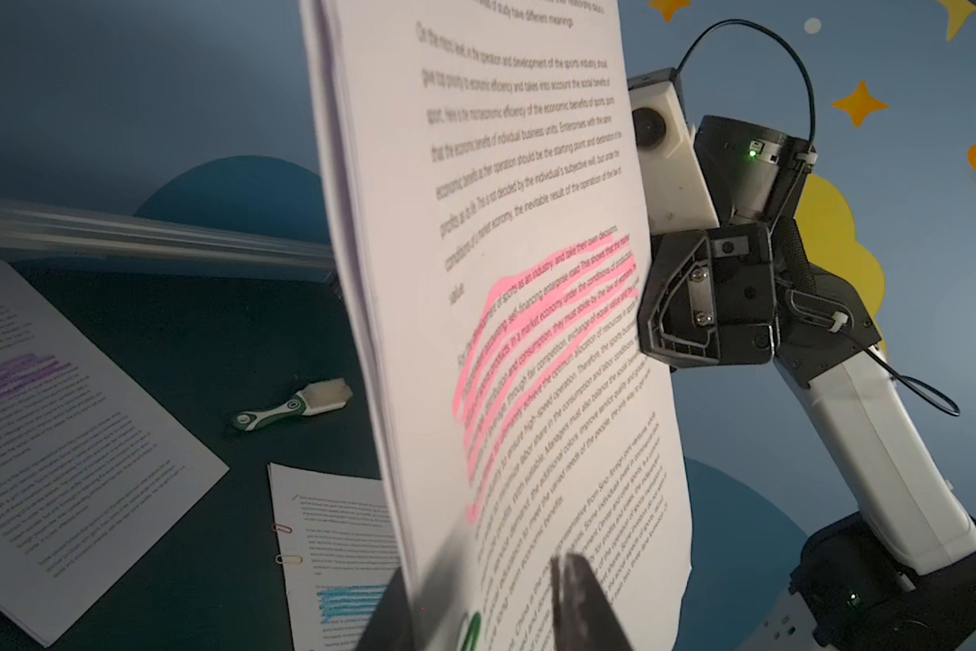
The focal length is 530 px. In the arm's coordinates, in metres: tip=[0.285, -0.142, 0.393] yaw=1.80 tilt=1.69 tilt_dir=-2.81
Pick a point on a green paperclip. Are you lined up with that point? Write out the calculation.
Green paperclip: at (463, 650)
Where the gripper would land if lowered straight down: (464, 596)
Offset right in the image ≈ 0.008 m
Offset up in the image ≈ 0.000 m
Image right, in the arm's axes = (cos(yaw), sin(yaw)) = (cos(1.80), sin(1.80)) = (-0.227, 0.974)
Image up, in the arm's axes = (-sin(yaw), cos(yaw)) = (-0.974, -0.227)
Move = offset right · image right + offset up · image up = 0.008 · (-0.227, 0.974) + 0.000 · (-0.974, -0.227) = (-0.002, 0.008) m
Goal = tip + move = (0.285, -0.142) + (-0.002, 0.008) = (0.283, -0.134) m
Distance to move = √((-0.002)² + 0.008²) = 0.008 m
Lined up (within 0.02 m)? 0.008 < 0.02, so yes
